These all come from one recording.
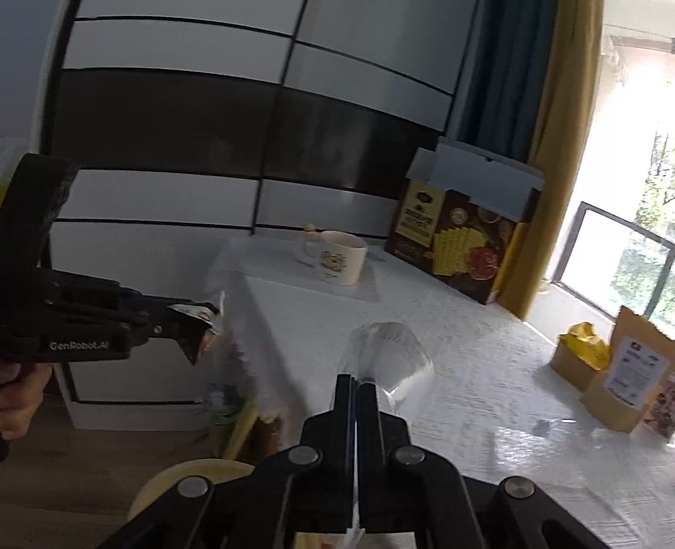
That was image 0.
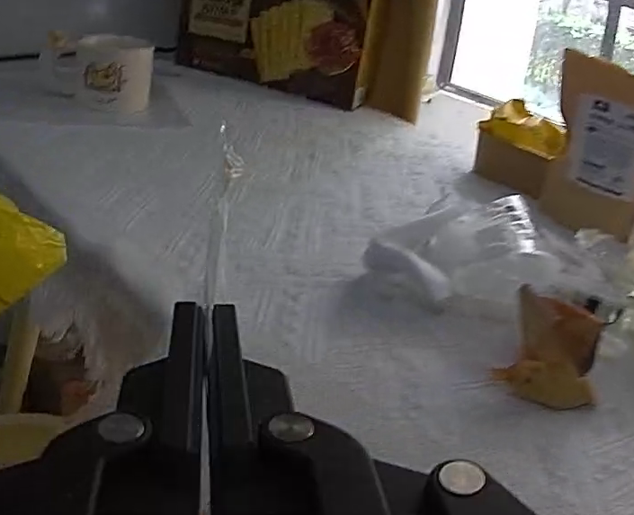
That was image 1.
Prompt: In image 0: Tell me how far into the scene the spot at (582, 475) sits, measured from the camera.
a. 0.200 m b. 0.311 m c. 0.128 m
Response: b

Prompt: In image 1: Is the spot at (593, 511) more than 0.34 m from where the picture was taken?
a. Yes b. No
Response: b

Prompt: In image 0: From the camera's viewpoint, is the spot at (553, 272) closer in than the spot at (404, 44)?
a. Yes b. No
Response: b

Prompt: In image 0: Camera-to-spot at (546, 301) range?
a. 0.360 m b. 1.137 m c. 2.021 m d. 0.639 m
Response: c

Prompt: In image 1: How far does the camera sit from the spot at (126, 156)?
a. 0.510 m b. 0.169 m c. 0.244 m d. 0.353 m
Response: a

